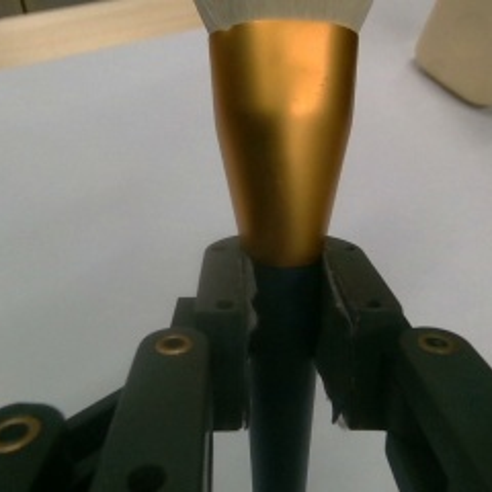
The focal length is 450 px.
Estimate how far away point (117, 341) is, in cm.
19.5
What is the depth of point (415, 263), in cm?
24.2
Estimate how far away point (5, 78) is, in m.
0.285
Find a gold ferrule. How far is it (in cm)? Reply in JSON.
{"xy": [281, 60], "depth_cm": 6.8}
